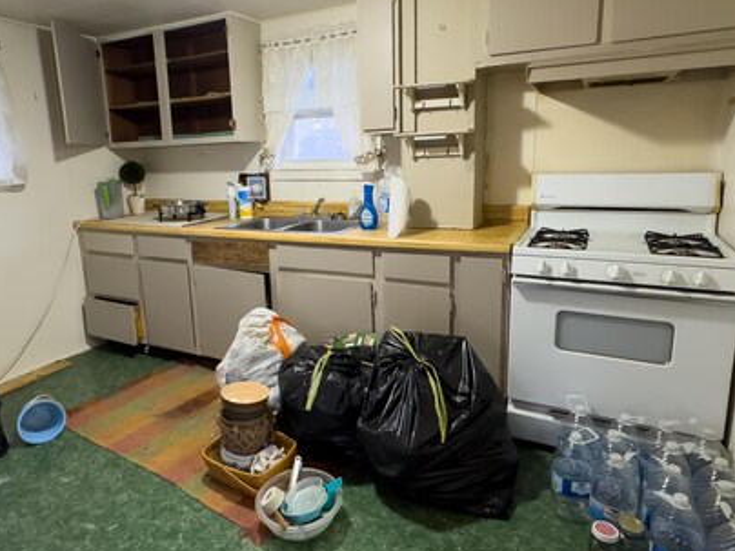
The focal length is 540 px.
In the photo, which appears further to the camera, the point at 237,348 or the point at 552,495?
the point at 237,348

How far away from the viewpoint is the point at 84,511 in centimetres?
195

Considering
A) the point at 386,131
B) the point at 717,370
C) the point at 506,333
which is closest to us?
the point at 717,370

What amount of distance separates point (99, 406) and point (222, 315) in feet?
2.65

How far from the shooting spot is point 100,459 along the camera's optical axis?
231cm

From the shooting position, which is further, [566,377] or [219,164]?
[219,164]

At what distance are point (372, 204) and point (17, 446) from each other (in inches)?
80.9

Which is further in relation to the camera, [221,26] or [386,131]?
[221,26]

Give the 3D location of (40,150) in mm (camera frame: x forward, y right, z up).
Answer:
(3444, -2042, 772)

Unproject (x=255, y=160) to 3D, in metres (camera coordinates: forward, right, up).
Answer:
(3.60, -0.73, 0.74)

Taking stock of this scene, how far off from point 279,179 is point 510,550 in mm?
2601

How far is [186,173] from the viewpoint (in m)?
3.89

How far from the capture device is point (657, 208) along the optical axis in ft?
7.86

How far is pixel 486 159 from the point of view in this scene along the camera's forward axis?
285cm

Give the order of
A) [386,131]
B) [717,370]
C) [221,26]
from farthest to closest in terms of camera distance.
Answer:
1. [221,26]
2. [386,131]
3. [717,370]

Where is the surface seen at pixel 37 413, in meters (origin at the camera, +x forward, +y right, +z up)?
(2.56, -1.59, -0.67)

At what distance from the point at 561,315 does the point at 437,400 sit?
2.14 ft

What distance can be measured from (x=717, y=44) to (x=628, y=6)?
37 cm

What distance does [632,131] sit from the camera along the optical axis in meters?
2.54

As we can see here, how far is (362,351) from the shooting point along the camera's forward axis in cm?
225

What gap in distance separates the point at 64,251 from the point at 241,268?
1402 millimetres

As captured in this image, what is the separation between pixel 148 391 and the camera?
2997mm

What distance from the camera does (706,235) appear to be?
7.39 ft
